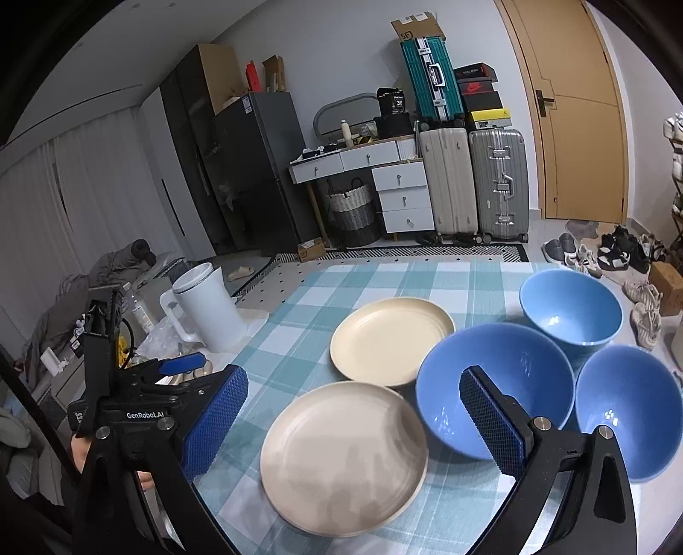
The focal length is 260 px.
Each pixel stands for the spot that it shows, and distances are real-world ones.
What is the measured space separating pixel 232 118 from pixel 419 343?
2117mm

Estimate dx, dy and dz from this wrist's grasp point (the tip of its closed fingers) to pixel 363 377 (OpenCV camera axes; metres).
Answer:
(0.012, 0.086, 0.224)

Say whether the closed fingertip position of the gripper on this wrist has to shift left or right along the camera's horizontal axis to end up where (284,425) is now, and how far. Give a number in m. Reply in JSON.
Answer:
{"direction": "left", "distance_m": 0.085}

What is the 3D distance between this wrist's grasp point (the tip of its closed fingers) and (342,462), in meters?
0.187

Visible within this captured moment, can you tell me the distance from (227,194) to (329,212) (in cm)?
106.6

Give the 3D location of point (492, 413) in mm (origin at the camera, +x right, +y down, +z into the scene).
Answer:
(47, 42, 72)

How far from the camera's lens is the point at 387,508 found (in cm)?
18.1

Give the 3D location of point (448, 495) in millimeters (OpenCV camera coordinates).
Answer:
(95, 208, 190)

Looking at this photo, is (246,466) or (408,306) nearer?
(246,466)

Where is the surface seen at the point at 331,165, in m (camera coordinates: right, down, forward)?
(-0.148, -0.844, 1.610)

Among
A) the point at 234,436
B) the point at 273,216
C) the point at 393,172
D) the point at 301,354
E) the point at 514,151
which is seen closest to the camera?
the point at 234,436

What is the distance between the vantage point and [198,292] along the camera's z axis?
1.821ft

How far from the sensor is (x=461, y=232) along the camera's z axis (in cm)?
156.0

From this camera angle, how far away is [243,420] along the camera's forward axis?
0.333 meters

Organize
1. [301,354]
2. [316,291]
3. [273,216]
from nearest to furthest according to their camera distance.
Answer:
[301,354]
[316,291]
[273,216]

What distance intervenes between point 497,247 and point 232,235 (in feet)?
7.685

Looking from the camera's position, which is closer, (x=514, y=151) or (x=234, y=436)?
(x=234, y=436)

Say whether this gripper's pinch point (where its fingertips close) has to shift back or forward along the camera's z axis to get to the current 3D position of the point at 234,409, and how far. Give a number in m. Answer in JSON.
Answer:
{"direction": "back", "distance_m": 0.044}

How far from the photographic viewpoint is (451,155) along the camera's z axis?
130.0cm

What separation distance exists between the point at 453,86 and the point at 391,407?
1.668 meters

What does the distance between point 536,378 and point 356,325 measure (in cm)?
30.3

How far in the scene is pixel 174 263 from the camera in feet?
4.502

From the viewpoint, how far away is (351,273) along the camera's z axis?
2.106ft

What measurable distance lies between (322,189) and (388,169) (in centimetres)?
62.0

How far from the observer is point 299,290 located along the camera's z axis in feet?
2.090

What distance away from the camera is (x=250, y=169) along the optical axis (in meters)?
1.785

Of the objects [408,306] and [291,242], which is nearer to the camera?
[408,306]
